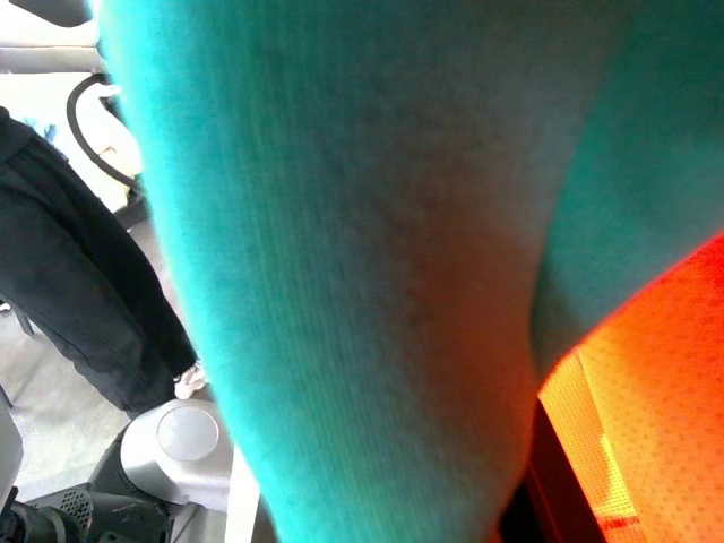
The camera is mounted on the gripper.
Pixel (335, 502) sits 5 centimeters from the camera.
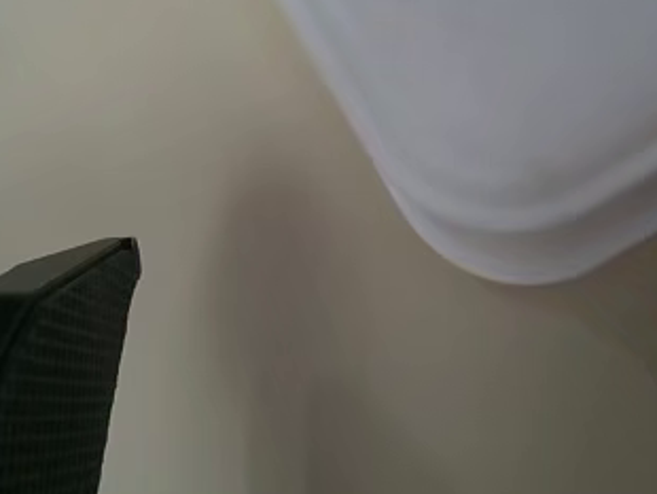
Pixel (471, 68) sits 9 centimeters from the camera.
